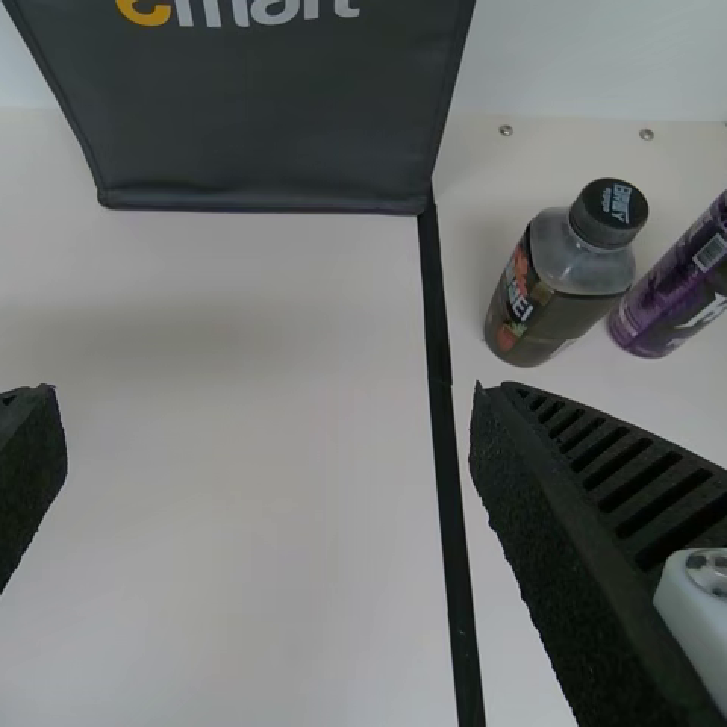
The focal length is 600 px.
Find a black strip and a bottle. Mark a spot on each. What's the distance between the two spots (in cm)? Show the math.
Black strip: at (468, 689), depth: about 38.3 cm
Bottle: at (570, 271), depth: about 37.1 cm
Difference across the image: about 27.6 cm
Depth difference = 38.3 - 37.1 = 1.2 cm
Distance = sqrt(difference across the image^2 + depth difference^2) = sqrt(27.6^2 + 1.2^2) = 27.6 cm
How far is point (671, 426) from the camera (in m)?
0.464
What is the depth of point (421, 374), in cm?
47.9
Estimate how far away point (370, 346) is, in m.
0.489
